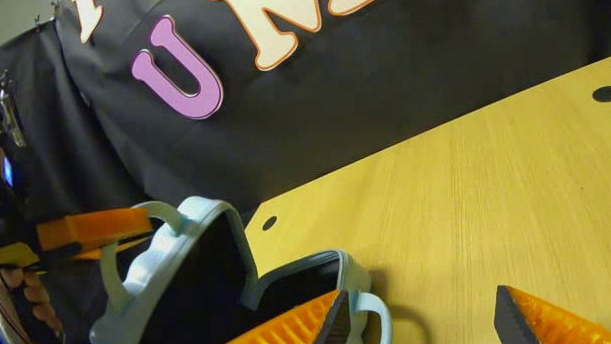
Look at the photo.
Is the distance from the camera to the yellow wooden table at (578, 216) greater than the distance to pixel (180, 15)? nope
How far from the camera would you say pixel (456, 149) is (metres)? approx. 0.544 m
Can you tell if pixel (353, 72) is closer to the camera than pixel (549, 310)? nope
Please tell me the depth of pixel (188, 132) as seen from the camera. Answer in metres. approx. 0.894 m
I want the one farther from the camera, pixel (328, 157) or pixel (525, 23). pixel (328, 157)
